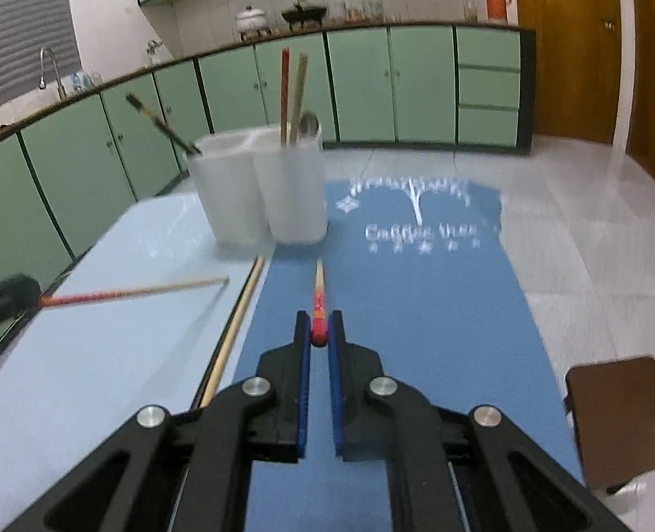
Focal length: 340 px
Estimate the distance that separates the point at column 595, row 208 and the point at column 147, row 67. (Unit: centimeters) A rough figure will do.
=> Just about 253 centimeters.
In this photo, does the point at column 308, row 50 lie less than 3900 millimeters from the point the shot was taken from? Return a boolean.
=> True
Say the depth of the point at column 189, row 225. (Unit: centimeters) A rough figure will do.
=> Its depth is about 45 centimeters.
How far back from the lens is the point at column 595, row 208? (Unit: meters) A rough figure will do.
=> I'd estimate 1.22 meters.
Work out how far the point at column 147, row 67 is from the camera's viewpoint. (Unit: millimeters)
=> Somewhere near 1503 millimeters.
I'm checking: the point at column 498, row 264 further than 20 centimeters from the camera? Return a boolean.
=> True
